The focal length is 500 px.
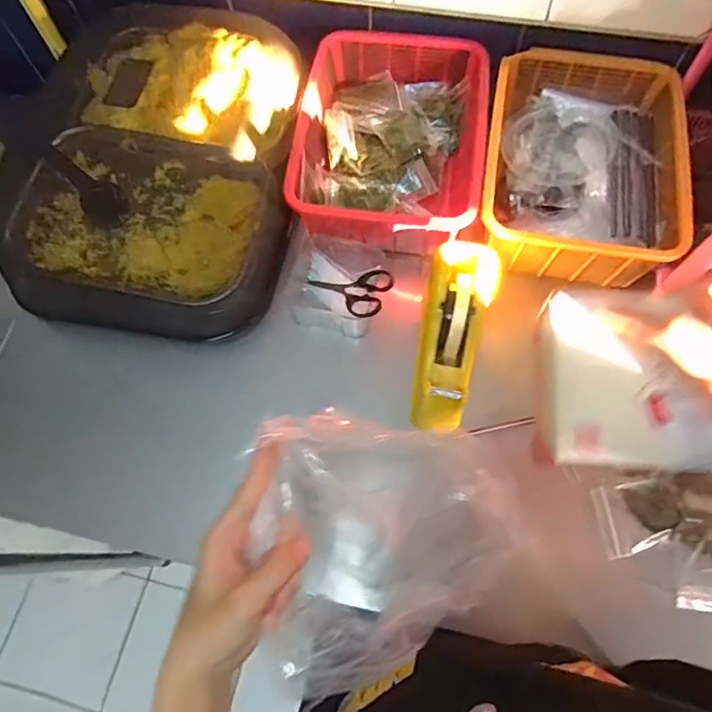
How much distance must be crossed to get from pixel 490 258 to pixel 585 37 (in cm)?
34.2

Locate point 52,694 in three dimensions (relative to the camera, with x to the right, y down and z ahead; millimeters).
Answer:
(-744, 829, 1218)

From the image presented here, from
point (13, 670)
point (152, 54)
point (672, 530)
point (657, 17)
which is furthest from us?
point (13, 670)

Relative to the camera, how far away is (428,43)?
670 millimetres

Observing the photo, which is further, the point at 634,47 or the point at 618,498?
the point at 634,47

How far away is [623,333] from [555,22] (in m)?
0.52

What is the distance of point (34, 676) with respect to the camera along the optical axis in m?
1.24

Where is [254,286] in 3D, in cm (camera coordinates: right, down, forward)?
(-12.3, -8.3, 60.0)

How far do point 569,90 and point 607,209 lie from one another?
21.4 cm

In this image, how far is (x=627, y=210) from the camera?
58.2 cm

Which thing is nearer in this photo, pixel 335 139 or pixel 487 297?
pixel 487 297

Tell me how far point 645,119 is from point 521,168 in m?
0.18

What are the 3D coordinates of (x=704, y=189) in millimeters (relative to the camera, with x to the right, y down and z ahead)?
(420, -201, 599)

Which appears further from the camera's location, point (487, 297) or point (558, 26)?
point (558, 26)

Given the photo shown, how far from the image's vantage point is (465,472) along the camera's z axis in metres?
0.45

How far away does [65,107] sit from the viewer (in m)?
0.73

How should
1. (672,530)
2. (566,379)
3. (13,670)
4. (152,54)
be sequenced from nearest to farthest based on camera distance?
1. (566,379)
2. (672,530)
3. (152,54)
4. (13,670)

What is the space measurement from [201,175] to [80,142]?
0.16 meters

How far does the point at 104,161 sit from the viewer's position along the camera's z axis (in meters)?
0.65

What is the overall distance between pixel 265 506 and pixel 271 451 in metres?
0.04

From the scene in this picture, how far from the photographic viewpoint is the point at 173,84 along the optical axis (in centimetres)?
64.1

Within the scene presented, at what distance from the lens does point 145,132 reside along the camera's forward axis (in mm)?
634

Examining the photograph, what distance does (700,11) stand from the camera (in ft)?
1.87
